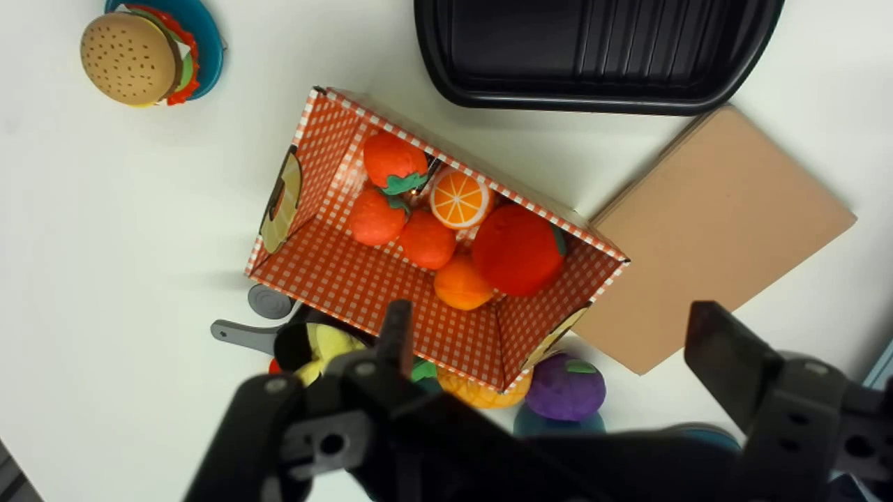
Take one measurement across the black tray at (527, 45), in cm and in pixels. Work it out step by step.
Actual size ≈ 25.0 cm
Opposite edges: (423, 58), (760, 58)
Size in the image = 760 − 423 = 337 px
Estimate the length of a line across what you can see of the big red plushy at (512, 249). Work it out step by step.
Actual size ≈ 7.7 cm
Opposite edges: (478, 230), (557, 276)
Size in the image = √((557 − 478)² + (276 − 230)²) = 91 px
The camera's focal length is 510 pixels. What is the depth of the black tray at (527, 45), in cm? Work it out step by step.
Depth = focal length × actual size / size in the image = 510 × 25.0 / 337 = 37.8 cm
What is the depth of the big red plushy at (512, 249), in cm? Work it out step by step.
Depth = focal length × actual size / size in the image = 510 × 7.7 / 91 = 43.2 cm
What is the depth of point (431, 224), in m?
0.460
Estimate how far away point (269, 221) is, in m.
0.393
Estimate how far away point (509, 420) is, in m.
0.627
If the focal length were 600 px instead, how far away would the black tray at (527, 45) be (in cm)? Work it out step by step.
Depth = focal length × actual size / size in the image = 600 × 25.0 / 337 = 44.5 cm
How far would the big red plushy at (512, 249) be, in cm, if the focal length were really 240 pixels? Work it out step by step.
Depth = focal length × actual size / size in the image = 240 × 7.7 / 91 = 20.3 cm
